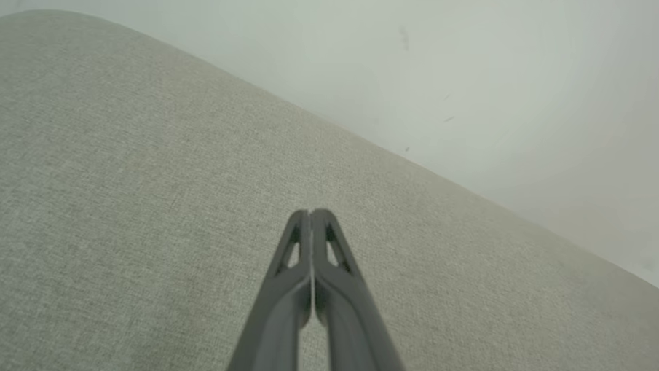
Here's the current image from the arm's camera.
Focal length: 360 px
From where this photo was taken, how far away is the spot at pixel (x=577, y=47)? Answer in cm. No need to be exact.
60 centimetres.
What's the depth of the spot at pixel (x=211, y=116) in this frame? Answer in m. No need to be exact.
0.29 metres.
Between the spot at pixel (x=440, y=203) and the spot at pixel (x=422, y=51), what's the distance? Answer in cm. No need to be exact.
34 centimetres.
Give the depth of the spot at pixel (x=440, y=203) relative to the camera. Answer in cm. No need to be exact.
38 centimetres.
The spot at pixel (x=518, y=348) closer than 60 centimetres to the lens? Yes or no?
Yes.
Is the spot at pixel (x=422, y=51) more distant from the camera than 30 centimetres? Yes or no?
Yes.
